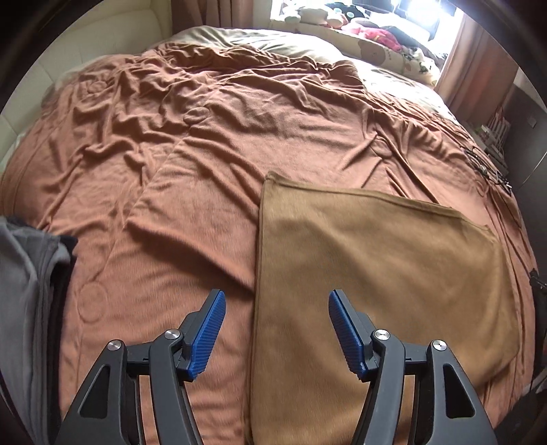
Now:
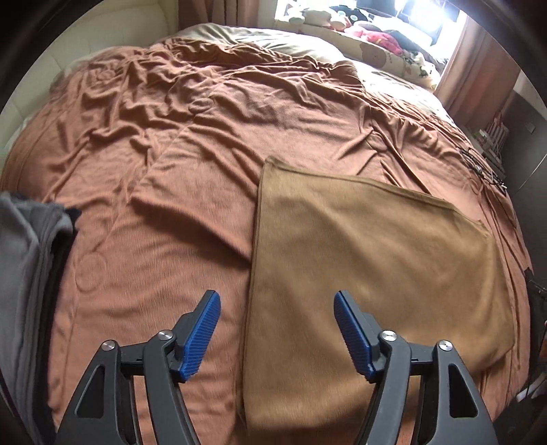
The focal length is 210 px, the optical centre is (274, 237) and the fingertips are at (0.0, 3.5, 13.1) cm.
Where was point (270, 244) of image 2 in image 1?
[273, 274]
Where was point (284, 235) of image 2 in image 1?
[288, 262]
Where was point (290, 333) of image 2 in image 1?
[295, 365]
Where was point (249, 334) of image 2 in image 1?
[255, 370]
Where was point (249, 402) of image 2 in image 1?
[257, 433]
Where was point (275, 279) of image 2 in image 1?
[279, 312]
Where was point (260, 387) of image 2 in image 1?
[267, 420]
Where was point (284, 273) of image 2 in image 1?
[288, 305]
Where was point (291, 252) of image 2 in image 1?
[295, 281]
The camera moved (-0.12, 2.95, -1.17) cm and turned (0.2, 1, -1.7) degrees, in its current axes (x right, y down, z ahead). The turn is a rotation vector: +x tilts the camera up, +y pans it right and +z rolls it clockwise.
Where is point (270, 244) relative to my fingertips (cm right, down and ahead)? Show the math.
Same point in image 1: (273, 274)
Lens distortion: small
Without the rotation = (273, 274) rotated by (-0.2, -1, 1.7) degrees = (268, 275)
Parallax in y = 275 - 244 = 31 px
Pixels from centre = 275 - 237 = 38 px
Depth = (focal length · move down - pixels from centre · move ahead) / parallax = (210 · 2.95 - 38 · (-1.17)) / 31 = (619.5 - (-44.46)) / 31 = 663.96 / 31 = 21.4 cm
Right of the camera = (x - centre x) · depth / focal length = (270 - 274) · 21.4 / 210 = -0.4 cm
Down from the camera = (y - centre y) · depth / focal length = (244 - 237) · 21.4 / 210 = 0.7 cm
From the fingertips = (right, down, depth) - fingertips = (-0.4, 0.7, 21.4) - (0.0, 3.5, 13.1) = (-0.4, -2.8, 8.3) cm
Would closing now pinch that exact spot? no
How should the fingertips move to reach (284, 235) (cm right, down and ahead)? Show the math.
Same point in image 1: (288, 262)
Lens distortion: small
Without the rotation = (288, 262) rotated by (-0.2, -1, 1.7) degrees = (284, 263)
Parallax in y = 263 - 235 = 28 px
Pixels from centre = 263 - 237 = 26 px
Depth = (focal length · move down - pixels from centre · move ahead) / parallax = (210 · 2.95 - 26 · (-1.17)) / 28 = (619.5 - (-30.42)) / 28 = 649.92 / 28 = 23.2 cm
Right of the camera = (x - centre x) · depth / focal length = (284 - 274) · 23.2 / 210 = 1.1 cm
Down from the camera = (y - centre y) · depth / focal length = (235 - 237) · 23.2 / 210 = -0.2 cm
From the fingertips = (right, down, depth) - fingertips = (1.1, -0.2, 23.2) - (0.0, 3.5, 13.1) = (1.1, -3.7, 10.1) cm
Would closing now pinch that exact spot? no
